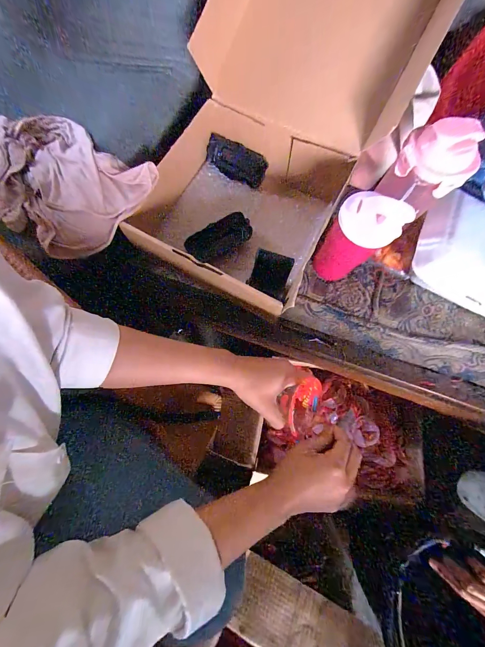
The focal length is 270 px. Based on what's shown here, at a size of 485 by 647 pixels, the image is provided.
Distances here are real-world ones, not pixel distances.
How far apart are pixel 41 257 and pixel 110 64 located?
0.37 meters

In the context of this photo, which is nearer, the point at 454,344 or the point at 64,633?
the point at 64,633

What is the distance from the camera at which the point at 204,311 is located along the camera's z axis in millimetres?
450

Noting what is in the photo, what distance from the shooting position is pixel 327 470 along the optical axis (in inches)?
11.98

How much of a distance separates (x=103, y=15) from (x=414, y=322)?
0.65 metres

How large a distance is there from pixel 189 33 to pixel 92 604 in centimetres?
59.0

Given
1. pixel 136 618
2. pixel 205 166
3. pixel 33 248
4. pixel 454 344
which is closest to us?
pixel 136 618

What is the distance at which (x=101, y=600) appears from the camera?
0.21 m

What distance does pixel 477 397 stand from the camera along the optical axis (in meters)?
0.46

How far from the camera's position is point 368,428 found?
0.59 meters

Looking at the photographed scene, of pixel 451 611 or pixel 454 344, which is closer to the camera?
pixel 454 344

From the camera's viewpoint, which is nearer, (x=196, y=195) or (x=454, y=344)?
(x=454, y=344)

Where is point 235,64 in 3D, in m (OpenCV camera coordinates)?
(-0.010, -0.352, 0.365)

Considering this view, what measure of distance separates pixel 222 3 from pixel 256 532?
0.53m

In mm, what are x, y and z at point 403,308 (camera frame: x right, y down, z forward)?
(259, -25, 450)

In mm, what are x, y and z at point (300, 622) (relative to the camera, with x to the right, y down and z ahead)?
(106, 553, 515)

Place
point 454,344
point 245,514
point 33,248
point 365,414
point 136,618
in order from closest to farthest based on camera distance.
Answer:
point 136,618
point 245,514
point 33,248
point 454,344
point 365,414

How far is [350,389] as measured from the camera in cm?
61.8

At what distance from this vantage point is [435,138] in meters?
0.31

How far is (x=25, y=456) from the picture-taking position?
0.669 ft

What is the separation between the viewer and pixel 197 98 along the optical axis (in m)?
0.45

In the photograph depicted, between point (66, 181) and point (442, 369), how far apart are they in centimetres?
63.2

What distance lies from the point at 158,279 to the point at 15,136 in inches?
10.77
